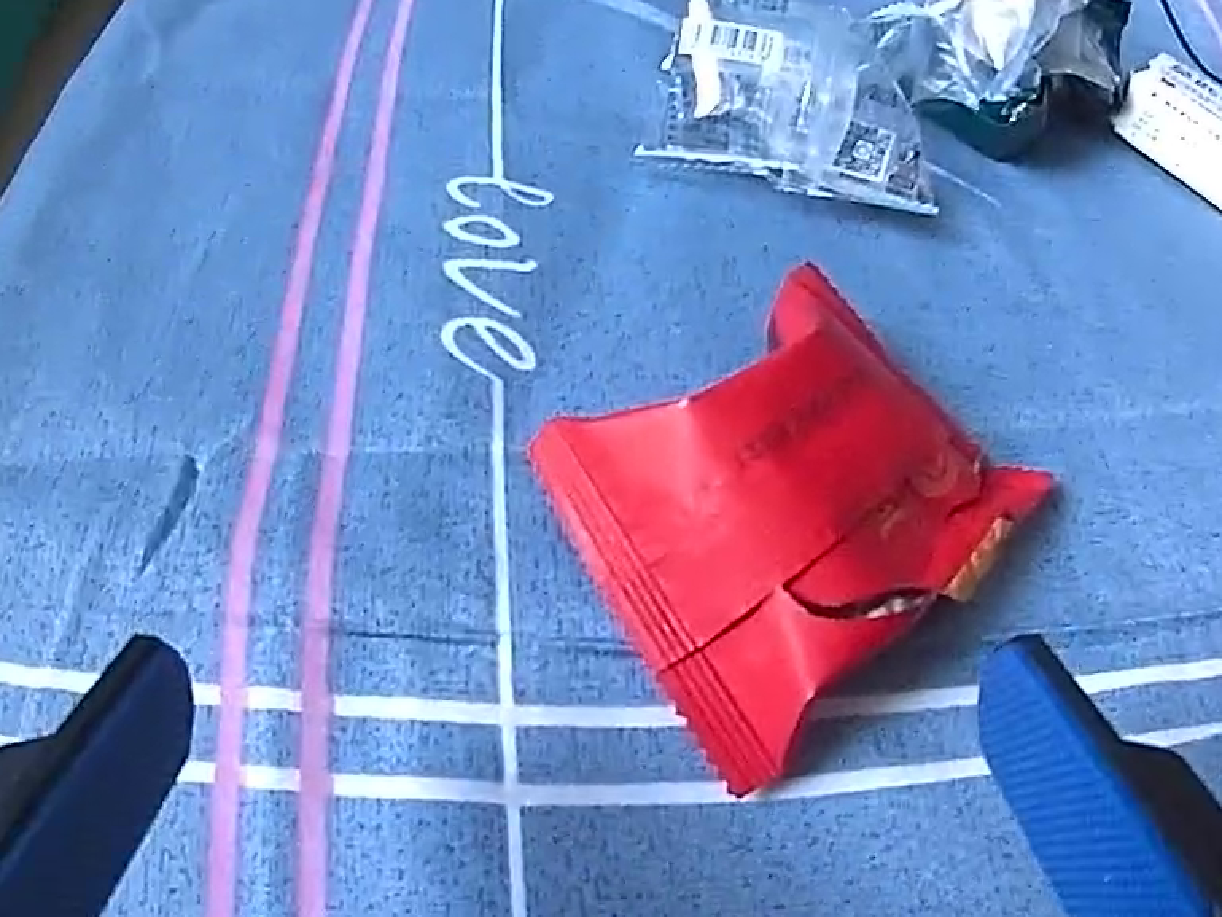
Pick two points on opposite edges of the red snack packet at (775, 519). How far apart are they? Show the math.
Real size: about 5.3 cm
Opposite edges: (660, 403), (897, 641)
Size in pixels = sqrt((897 - 660)^2 + (641 - 403)^2) = 336 px
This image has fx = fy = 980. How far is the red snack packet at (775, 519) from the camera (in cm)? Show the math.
Depth = focal length * real size / size in pixels = 980 * 5.3 / 336 = 15.5 cm
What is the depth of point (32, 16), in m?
1.161
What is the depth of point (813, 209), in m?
0.249
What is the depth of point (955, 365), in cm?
21.4
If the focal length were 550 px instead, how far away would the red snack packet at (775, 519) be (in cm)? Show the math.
Depth = focal length * real size / size in pixels = 550 * 5.3 / 336 = 8.7 cm
